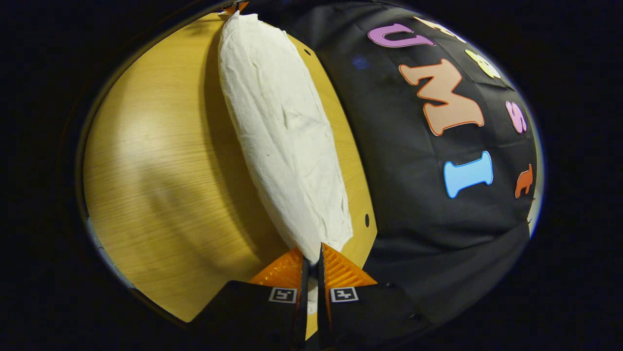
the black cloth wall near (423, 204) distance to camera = 52.4 cm.
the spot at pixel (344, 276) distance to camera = 8.4 cm.
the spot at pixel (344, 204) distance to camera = 37.5 cm.
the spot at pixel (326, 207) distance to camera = 30.3 cm.
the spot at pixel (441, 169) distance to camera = 45.5 cm.
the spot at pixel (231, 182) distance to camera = 15.2 cm.
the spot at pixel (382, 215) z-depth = 66.7 cm.
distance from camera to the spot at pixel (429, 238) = 51.5 cm.
